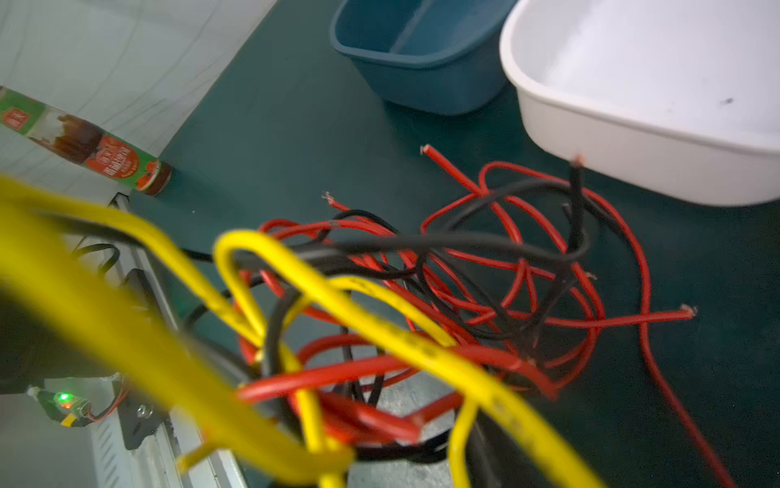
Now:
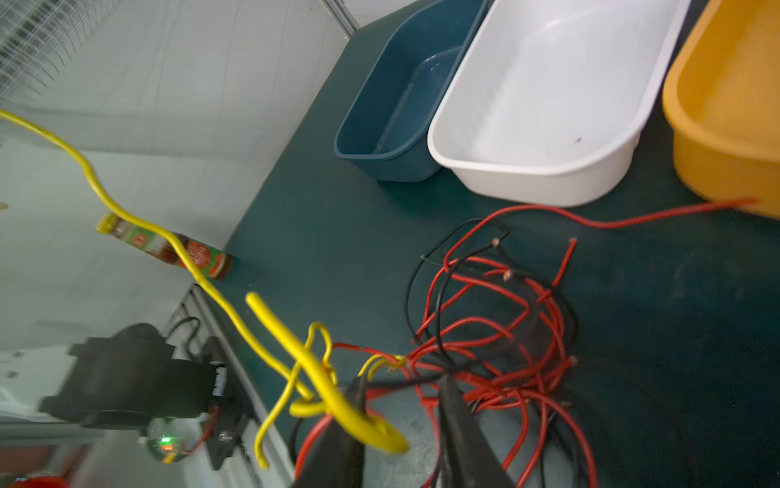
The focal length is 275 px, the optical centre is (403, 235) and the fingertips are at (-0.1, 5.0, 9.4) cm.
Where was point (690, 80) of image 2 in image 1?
out of view
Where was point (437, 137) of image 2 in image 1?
[516, 39]
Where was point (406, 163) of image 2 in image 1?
[439, 83]
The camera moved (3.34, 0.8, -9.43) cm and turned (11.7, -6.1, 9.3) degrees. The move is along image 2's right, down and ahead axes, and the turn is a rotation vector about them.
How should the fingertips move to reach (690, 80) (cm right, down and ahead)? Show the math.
Same point in image 1: out of view, so can't triangulate
Depth ≈ 16.5 cm
Right of the camera ≈ 17.3 cm
Down from the camera ≈ -8.8 cm
Offset = (right, down, depth) − fingertips = (17.3, -8.8, 16.5) − (-0.1, 5.0, 9.4) = (17.4, -13.8, 7.1) cm
Would the fingertips close on that exact spot? no
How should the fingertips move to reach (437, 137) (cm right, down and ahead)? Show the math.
Same point in image 1: (516, 39)
Lens distortion: small
Without the rotation = (516, 39) rotated by (-11.7, 6.1, -9.3) degrees = (509, 92)
Parallax in x = 509 − 437 = 72 px
Pixels from centre = 509 − 403 = 106 px
Depth = (focal length × move right − pixels from centre × move ahead) / parallax = (275 × 3.34 − 106 × (-9.43)) / 72 = (918.5 − (-999.58)) / 72 = 1918.08 / 72 = 26.6 cm
Right of the camera ≈ 3.3 cm
Down from the camera ≈ -8.9 cm
Offset = (right, down, depth) − fingertips = (3.3, -8.9, 26.6) − (-0.1, 5.0, 9.4) = (3.4, -13.9, 17.2) cm
Would the fingertips close on that exact spot? no
